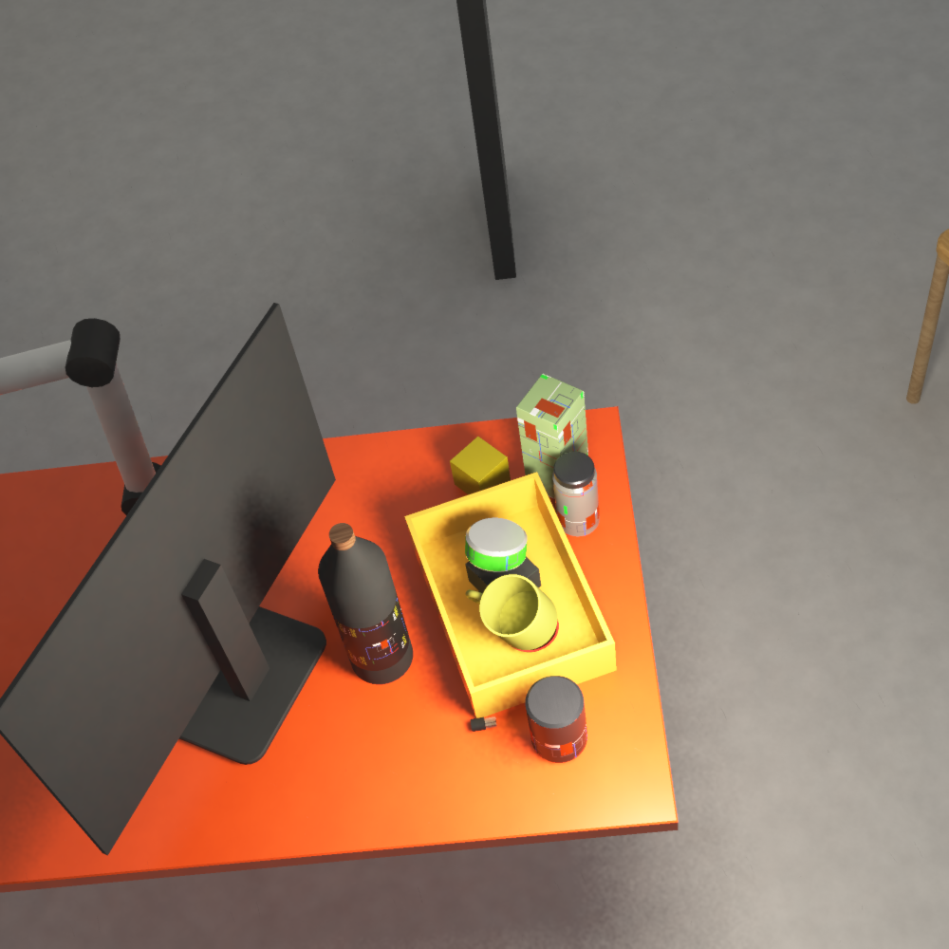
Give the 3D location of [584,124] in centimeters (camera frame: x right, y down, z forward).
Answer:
(27.7, -88.4, 361.4)

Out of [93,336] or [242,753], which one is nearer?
[93,336]

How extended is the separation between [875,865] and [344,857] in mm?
1055

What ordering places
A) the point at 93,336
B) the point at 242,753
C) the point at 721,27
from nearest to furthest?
1. the point at 93,336
2. the point at 242,753
3. the point at 721,27

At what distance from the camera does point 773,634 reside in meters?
2.71

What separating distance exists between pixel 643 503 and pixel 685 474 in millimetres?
111

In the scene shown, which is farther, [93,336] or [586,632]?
[586,632]

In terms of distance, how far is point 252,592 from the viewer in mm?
1928

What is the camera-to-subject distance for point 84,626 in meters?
1.57

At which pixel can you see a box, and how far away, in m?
[550, 426], 1.961 m

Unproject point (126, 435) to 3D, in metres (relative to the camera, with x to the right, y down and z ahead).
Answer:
(-0.454, -0.051, 1.868)

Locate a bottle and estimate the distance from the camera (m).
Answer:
(365, 606), 1.796 m

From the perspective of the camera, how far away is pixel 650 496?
2930 mm

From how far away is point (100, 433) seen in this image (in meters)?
3.19

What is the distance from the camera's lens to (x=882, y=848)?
245.3 centimetres

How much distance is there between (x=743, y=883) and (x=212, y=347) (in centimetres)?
169.1

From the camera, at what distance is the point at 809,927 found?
7.836ft

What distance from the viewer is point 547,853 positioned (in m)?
2.51

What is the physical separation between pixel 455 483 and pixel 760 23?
217.4 centimetres
